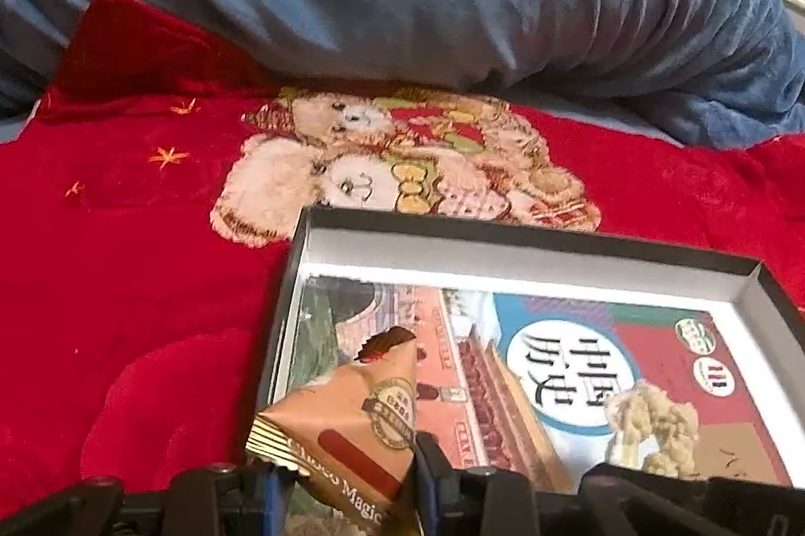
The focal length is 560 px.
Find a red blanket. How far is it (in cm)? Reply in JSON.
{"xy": [73, 316], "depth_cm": 26.5}
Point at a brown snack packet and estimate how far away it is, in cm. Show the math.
Position in the image: (346, 429)
Opposite edges: (247, 450), (411, 444)
Size in pixels = sqrt((411 - 247)**2 + (450 - 444)**2) = 164 px
Physical size ~ 4.0 cm
Depth = focal length * physical size / size in pixels = 560 * 4.0 / 164 = 13.7 cm
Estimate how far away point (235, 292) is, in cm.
29.8
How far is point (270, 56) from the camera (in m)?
0.497
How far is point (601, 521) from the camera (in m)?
0.078
